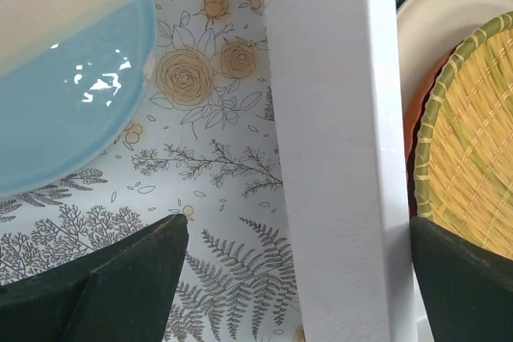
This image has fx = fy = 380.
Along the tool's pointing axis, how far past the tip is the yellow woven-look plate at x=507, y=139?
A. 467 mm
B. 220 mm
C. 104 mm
C. 104 mm
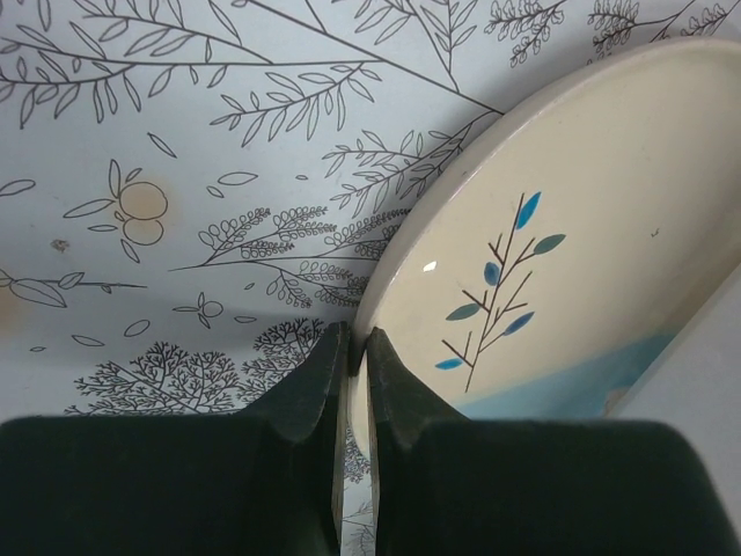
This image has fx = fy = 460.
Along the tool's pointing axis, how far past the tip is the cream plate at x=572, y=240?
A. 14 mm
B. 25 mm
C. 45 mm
C. 45 mm
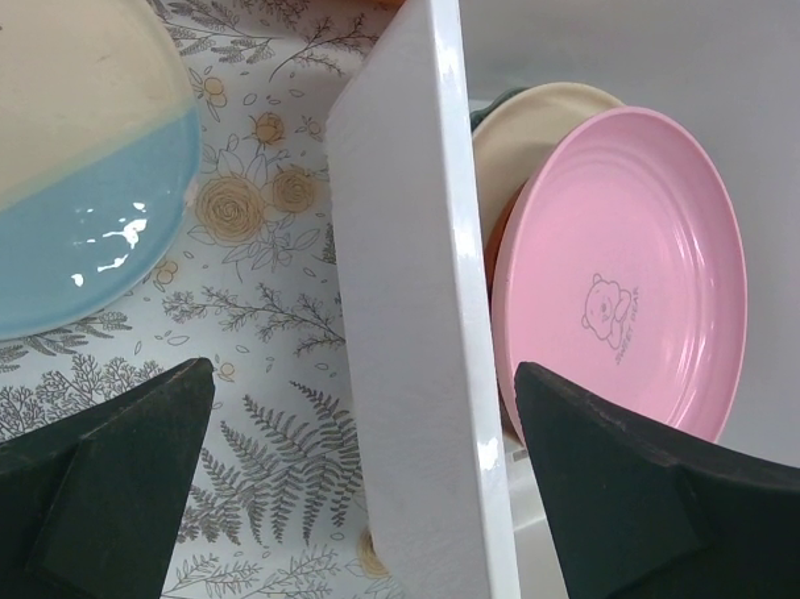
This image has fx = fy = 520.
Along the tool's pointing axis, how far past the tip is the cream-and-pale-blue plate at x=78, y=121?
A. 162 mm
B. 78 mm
A. 162 mm
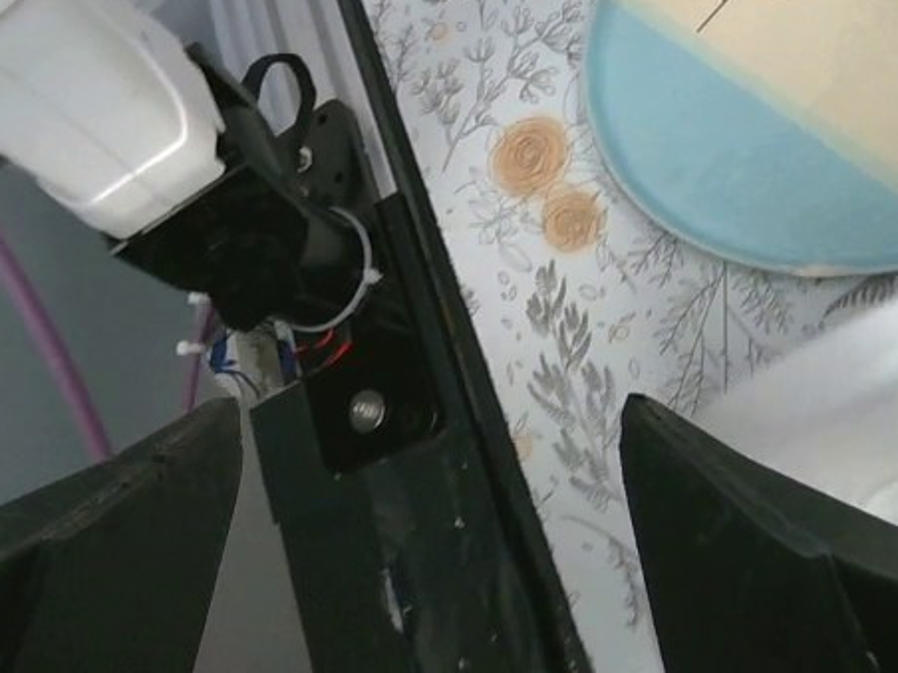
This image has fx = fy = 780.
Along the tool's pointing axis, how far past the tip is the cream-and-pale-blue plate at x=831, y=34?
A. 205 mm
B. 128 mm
A. 205 mm
